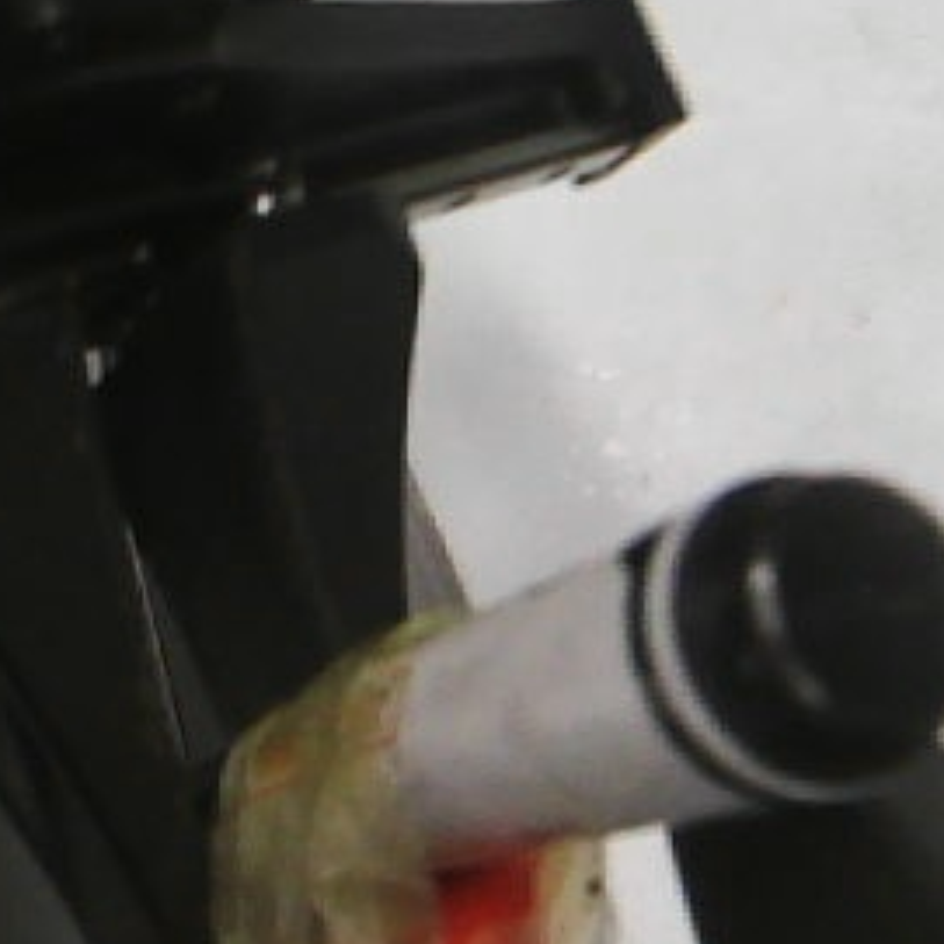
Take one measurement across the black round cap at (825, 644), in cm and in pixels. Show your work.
Real span ≈ 1.4 cm
Endpoints: (825, 478), (825, 782)
Span in the image = 782 - 478 = 304 px
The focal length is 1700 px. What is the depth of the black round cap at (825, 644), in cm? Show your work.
Depth = focal length · real span / span in the image = 1700 · 1.4 / 304 = 7.8 cm
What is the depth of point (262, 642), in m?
0.156
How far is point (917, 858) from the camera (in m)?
0.086
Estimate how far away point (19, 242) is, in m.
0.153
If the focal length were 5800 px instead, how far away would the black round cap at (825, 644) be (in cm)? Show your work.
Depth = focal length · real span / span in the image = 5800 · 1.4 / 304 = 26.7 cm
